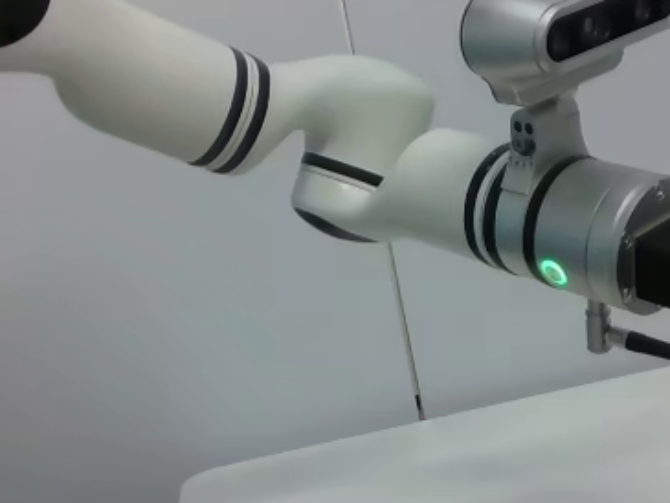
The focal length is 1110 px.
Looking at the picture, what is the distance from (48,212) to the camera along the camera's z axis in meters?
0.835

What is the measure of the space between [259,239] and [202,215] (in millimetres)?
46

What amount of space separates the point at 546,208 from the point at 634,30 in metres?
0.085

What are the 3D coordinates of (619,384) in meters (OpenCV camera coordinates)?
(0.222, 0.104, 0.853)

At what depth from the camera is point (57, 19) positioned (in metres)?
0.480

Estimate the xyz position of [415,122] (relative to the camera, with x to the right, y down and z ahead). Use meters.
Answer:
(0.043, -0.068, 0.585)

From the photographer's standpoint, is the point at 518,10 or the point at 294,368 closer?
the point at 518,10

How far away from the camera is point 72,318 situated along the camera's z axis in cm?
84.5

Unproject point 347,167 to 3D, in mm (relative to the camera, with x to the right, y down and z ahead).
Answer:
(7, -44, 583)

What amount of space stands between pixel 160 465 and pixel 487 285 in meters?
0.288

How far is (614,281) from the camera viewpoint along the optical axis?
0.468 meters

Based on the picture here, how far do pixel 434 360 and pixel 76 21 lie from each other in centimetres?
45.8

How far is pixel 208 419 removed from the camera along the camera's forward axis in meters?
0.860

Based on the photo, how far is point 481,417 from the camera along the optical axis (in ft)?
2.734

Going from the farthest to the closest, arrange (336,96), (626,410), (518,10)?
(626,410) > (336,96) > (518,10)

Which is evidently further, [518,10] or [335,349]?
[335,349]

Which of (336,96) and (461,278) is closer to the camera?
(336,96)

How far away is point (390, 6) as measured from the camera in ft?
2.719

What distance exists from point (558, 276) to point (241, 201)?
38.9 centimetres

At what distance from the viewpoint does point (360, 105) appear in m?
0.575

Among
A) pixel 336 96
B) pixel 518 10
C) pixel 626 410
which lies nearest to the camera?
pixel 518 10

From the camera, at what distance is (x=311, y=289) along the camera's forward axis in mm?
852

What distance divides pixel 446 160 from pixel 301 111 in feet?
0.263
